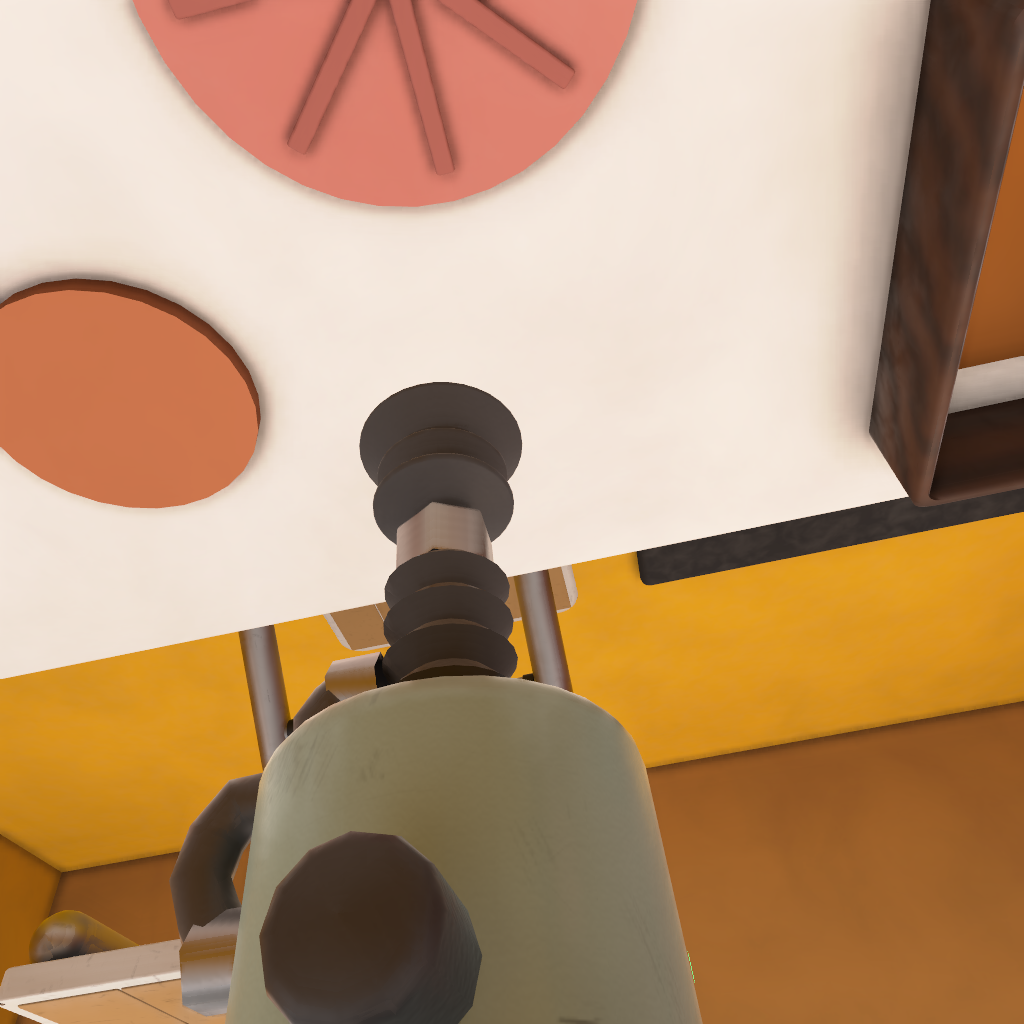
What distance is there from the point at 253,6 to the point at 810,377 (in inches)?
14.32

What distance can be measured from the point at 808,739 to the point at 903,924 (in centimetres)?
54.5

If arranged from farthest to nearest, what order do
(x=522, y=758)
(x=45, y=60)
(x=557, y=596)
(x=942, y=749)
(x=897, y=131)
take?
1. (x=942, y=749)
2. (x=557, y=596)
3. (x=897, y=131)
4. (x=45, y=60)
5. (x=522, y=758)

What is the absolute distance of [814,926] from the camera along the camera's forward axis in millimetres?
2115

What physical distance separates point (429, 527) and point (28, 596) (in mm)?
594

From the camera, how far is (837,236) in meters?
0.44

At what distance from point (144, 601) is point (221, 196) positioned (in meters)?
0.33

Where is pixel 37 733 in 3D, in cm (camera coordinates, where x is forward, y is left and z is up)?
(208.9, 123.4, -57.6)

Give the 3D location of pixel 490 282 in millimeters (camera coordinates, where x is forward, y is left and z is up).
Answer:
(441, 12, 126)

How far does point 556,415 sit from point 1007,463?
0.28 metres

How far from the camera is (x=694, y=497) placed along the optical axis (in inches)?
22.52

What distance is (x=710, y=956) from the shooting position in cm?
211.7

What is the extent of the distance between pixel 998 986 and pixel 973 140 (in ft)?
7.50

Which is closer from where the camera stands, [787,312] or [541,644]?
[787,312]

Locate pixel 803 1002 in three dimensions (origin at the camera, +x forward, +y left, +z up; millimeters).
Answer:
(2006, -728, -1224)

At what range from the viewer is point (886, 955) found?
80.24 inches

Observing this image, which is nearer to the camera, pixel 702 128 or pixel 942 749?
pixel 702 128

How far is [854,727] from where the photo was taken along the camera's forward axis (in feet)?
8.00

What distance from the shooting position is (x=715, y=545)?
68.33 inches

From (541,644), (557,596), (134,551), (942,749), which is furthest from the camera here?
(942,749)

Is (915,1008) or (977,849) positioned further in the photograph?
(977,849)

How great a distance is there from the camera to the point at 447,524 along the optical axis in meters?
0.10

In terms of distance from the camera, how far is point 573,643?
2012mm
